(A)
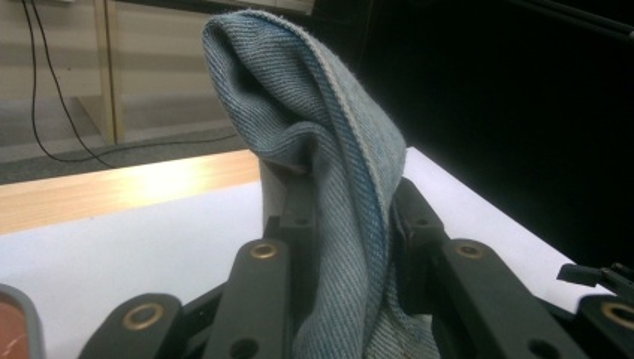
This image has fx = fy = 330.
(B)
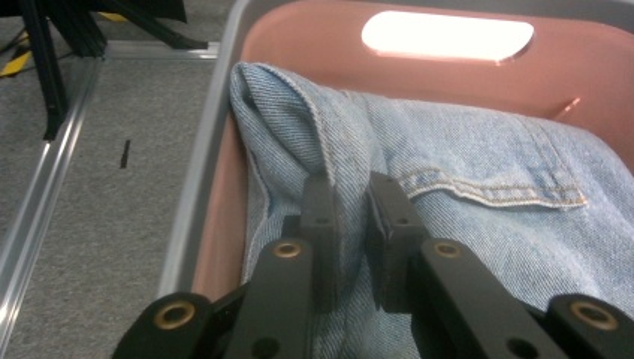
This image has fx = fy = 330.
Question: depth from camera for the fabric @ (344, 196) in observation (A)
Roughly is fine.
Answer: 9 cm.

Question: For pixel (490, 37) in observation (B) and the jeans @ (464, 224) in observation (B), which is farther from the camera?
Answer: Pixel (490, 37) in observation (B).

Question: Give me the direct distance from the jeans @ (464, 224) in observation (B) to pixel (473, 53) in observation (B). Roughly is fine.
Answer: 11 cm.

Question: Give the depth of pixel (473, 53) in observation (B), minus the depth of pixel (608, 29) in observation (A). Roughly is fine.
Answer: -74 cm.

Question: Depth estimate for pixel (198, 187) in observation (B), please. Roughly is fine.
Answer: 9 cm.

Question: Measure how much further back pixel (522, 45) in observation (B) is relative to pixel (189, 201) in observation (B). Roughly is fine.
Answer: 7 cm.

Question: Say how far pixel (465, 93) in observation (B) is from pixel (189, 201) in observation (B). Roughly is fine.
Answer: 16 cm.

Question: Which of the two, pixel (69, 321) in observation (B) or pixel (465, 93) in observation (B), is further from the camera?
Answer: Pixel (69, 321) in observation (B).

